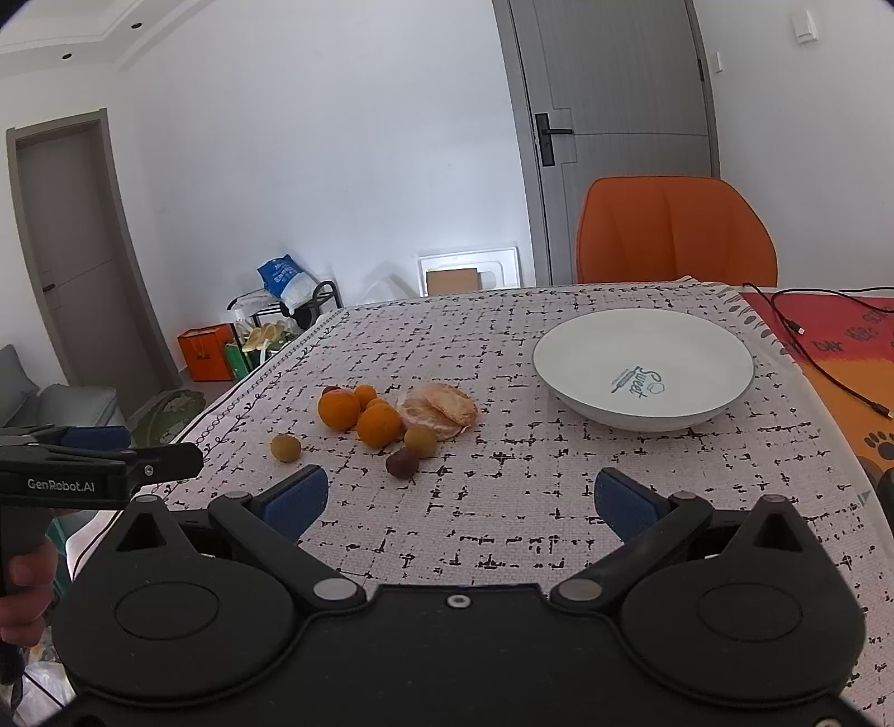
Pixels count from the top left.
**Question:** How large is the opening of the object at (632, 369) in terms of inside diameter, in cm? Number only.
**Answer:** 19

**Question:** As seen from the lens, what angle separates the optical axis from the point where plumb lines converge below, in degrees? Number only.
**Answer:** 63

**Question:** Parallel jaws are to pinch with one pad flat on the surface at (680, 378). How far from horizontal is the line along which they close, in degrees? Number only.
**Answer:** 85

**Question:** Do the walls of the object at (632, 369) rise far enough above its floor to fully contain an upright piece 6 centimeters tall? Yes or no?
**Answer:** No.

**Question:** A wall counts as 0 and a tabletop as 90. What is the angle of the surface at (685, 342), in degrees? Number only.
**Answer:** 56

